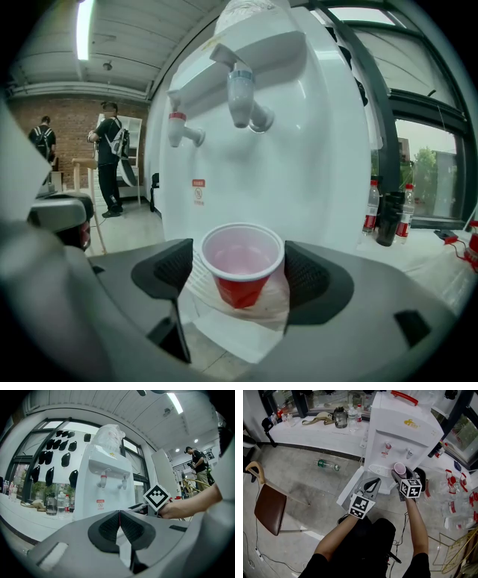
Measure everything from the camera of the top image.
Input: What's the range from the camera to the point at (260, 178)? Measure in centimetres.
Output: Roughly 12.3 cm
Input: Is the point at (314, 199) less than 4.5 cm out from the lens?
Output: No
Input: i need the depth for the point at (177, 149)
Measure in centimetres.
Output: Roughly 20.3 cm
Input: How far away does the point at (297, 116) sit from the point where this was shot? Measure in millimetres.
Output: Roughly 94 mm
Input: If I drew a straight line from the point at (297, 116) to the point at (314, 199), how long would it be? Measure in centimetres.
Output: Roughly 8.3 cm
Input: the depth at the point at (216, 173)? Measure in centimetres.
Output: Roughly 16.0 cm
